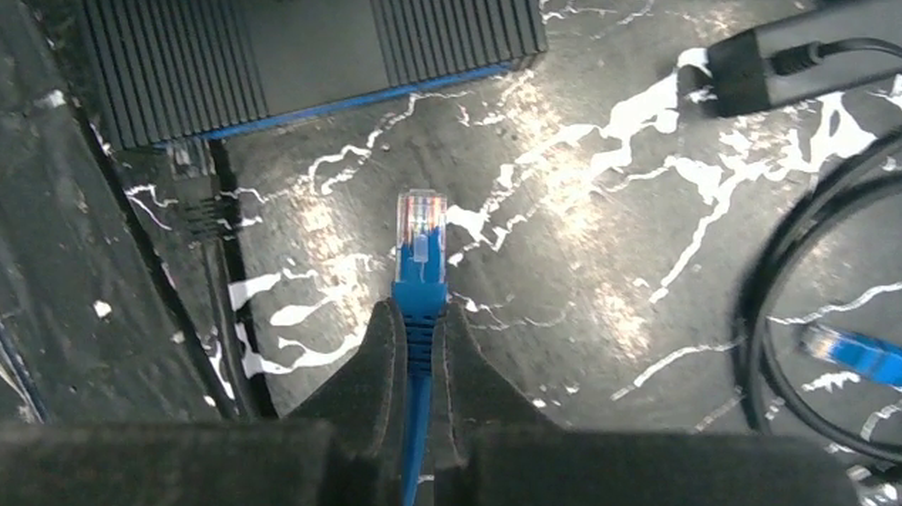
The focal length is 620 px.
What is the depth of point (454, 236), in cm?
22.1
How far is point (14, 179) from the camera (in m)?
0.222
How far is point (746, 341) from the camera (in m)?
0.225
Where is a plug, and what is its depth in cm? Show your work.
Location: (767, 70)
Edges: (811, 12), (833, 91)
Span in the image = sqrt((833 - 811)^2 + (91 - 12)^2) = 82 px
Physical span ≈ 2.4 cm
Depth = focal length * physical span / span in the image = 620 * 2.4 / 82 = 18.1 cm
